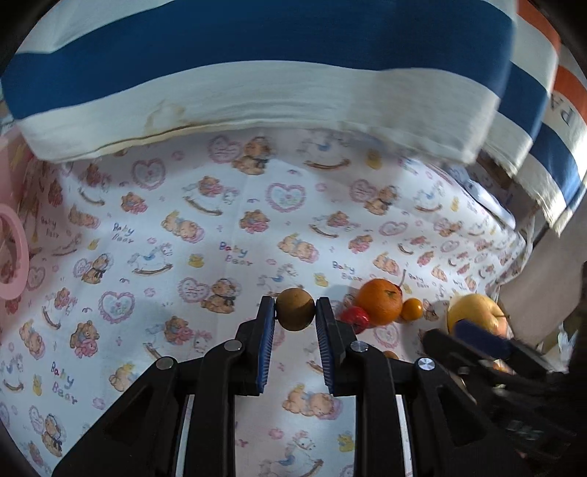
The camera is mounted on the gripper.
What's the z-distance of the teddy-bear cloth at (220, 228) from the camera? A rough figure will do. approx. 23 centimeters
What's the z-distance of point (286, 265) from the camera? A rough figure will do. approx. 24 centimeters
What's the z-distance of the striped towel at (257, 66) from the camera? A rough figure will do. approx. 10 centimeters
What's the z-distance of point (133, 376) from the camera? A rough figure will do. approx. 11 centimeters
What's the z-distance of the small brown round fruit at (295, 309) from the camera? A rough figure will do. approx. 12 centimeters
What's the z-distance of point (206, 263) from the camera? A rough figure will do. approx. 21 centimeters
